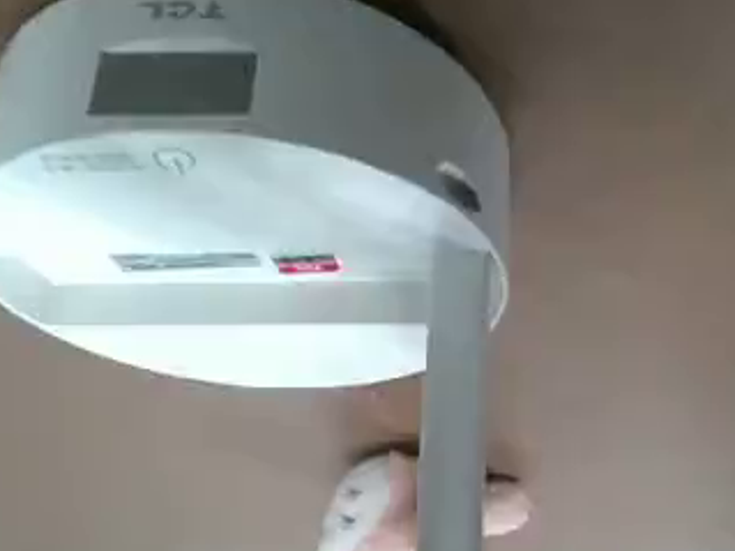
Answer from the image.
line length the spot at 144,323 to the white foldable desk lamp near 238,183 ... 2.5 inches.
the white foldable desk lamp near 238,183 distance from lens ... 6.9 inches.
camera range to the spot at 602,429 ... 14.7 inches.
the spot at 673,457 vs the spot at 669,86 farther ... The spot at 673,457.
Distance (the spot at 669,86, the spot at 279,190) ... 3.7 inches.
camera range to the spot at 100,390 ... 14.8 inches.
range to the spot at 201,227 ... 7.6 inches.
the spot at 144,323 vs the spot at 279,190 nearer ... The spot at 279,190.
